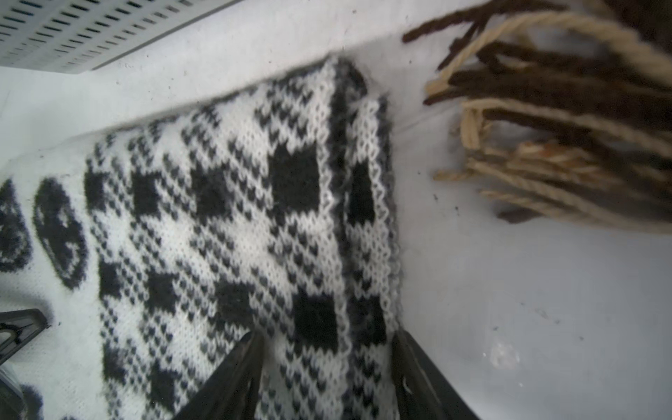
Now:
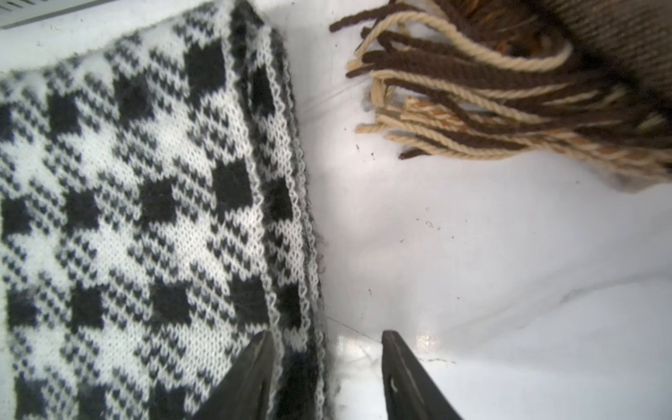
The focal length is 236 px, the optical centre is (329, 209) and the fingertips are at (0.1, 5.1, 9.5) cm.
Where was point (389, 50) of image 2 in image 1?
[494, 69]
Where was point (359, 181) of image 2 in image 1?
[436, 242]
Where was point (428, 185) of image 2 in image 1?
[541, 260]
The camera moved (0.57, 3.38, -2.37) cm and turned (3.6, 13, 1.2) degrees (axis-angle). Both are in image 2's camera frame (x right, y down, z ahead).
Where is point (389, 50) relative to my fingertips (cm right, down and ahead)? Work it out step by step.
Same point in image 1: (494, 69)
Lens distortion: small, but non-square pixels can throw off triangulation
Depth by eye ≈ 11.6 cm
Right of the camera ≈ 3.0 cm
Down from the camera ≈ -7.3 cm
From the fingertips = (right, down, depth) - fingertips = (3.0, -7.3, 11.6) - (0.1, 5.1, 9.5) = (2.9, -12.4, 2.1) cm
Would closing now pinch that exact spot? no
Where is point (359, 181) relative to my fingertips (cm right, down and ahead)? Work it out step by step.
Same point in image 1: (436, 242)
Lens distortion: small
With the camera's turn undone = (436, 242) rotated by (-3.6, -13, -1.2) degrees = (378, 253)
Disparity in y = 253 - 181 = 72 px
Pixels from centre = 253 - 209 = 44 px
Depth = (focal length · move down - pixels from centre · move ahead) / disparity = (236 · 3.38 - 44 · (-2.37)) / 72 = (797.68 - (-104.28)) / 72 = 901.96 / 72 = 12.5 cm
Right of the camera = (x - centre x) · depth / focal length = (359 - 329) · 12.5 / 236 = 1.6 cm
Down from the camera = (y - centre y) · depth / focal length = (181 - 209) · 12.5 / 236 = -1.5 cm
From the fingertips = (right, down, depth) - fingertips = (1.6, -1.5, 12.5) - (0.1, 5.1, 9.5) = (1.5, -6.6, 3.0) cm
Would closing now pinch that exact spot? no
